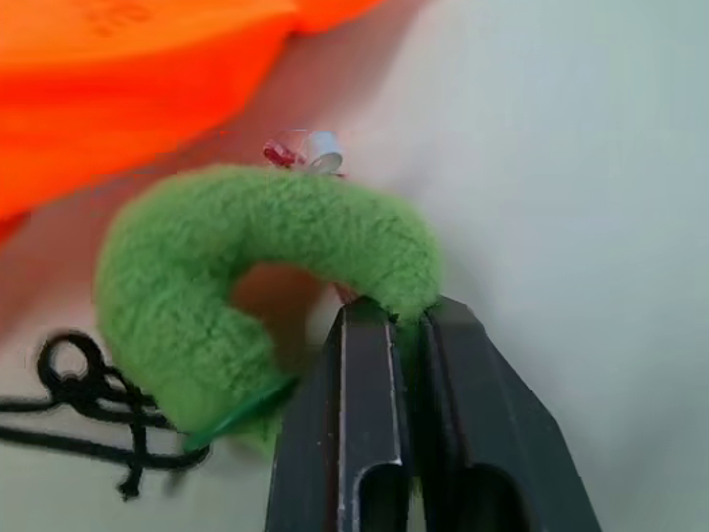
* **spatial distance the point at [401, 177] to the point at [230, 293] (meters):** 0.052
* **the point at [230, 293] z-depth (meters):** 0.092
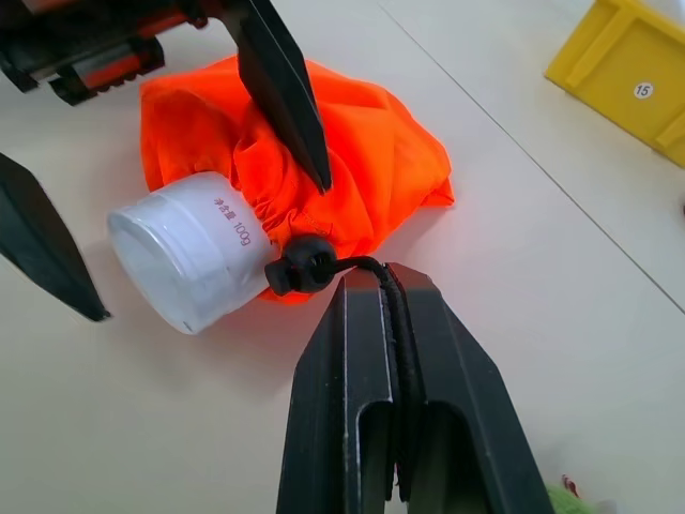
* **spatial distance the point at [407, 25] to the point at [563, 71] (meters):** 0.143
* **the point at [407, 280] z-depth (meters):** 0.082
